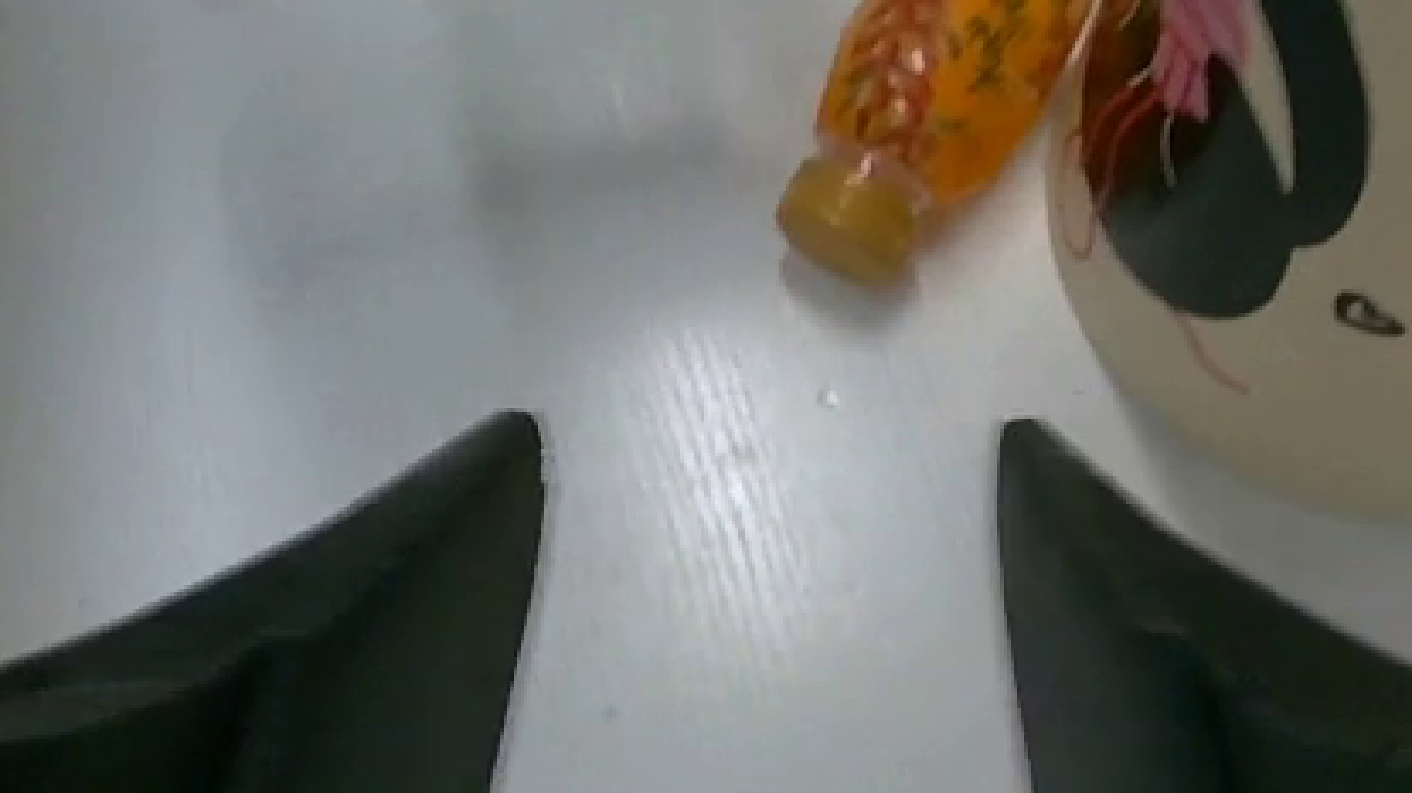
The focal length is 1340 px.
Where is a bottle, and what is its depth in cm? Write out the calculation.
Position in the image: (957, 45)
Edge pixels: (840, 40), (1023, 139)
Span in pixels = sqrt((1023 - 840)^2 + (139 - 40)^2) = 208 px
Physical span ≈ 6.1 cm
Depth = focal length * physical span / span in pixels = 1340 * 6.1 / 208 = 39.3 cm
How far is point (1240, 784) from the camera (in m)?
0.061
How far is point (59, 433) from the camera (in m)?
0.384
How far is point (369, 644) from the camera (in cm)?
9.2
